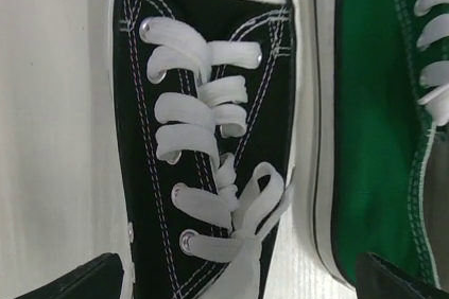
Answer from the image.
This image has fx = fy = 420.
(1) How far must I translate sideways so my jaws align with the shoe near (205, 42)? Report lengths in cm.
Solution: left by 1.2
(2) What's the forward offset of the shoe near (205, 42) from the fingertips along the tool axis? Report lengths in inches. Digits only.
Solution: 2.6
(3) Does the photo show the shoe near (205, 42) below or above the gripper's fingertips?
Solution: above
